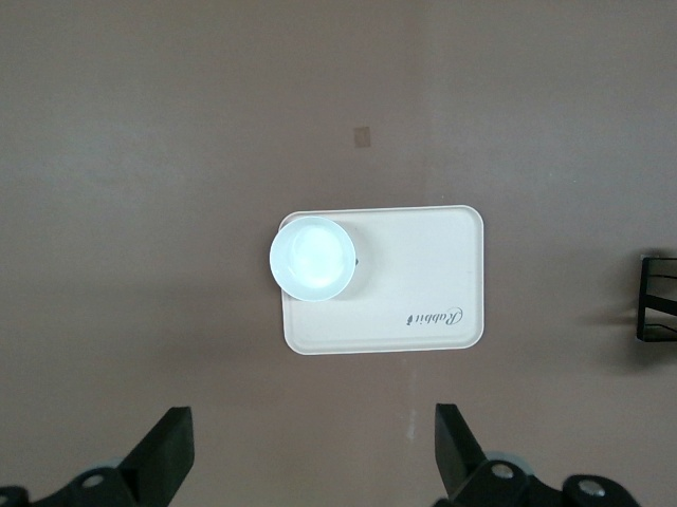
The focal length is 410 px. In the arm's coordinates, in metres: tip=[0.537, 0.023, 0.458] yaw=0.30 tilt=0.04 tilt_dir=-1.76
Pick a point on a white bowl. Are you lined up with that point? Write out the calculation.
White bowl: pixel (311, 250)
Going straight down, the gripper lands at: (341, 263)
Error right in the picture ≈ -0.044 m
Error up in the picture ≈ 0.018 m
Picture right, in the arm's axes = (cos(yaw), sin(yaw)) = (cos(0.30), sin(0.30)) = (0.955, 0.296)
Picture up, in the arm's axes = (-sin(yaw), cos(yaw)) = (-0.296, 0.955)
Move = error right × picture right + error up × picture up = -0.044 × (0.955, 0.296) + 0.018 × (-0.296, 0.955) = (-0.047, 0.004) m
New position = tip + move = (0.537, 0.023) + (-0.047, 0.004) = (0.490, 0.027) m
Distance to move = √((-0.047)² + 0.004²) = 0.047 m
Lined up (within 0.02 m)? 0.047 ≥ 0.02, so no
